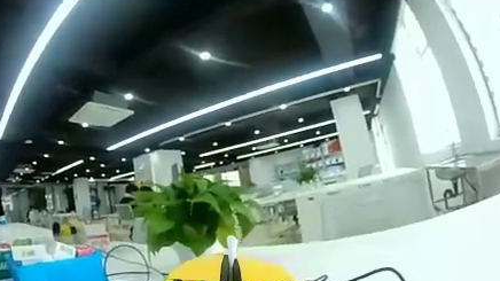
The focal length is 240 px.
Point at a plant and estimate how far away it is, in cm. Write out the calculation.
Pixel: (196, 211)
Edges: (181, 175), (210, 246)
Size in pixels = sqrt((210 - 181)^2 + (246 - 175)^2) = 77 px
Actual size ≈ 20.4 cm
Distance = focal length * actual size / size in pixels = 240 * 20.4 / 77 = 63.6 cm
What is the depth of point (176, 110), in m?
4.385
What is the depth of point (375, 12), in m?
2.512
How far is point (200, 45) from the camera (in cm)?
287.3
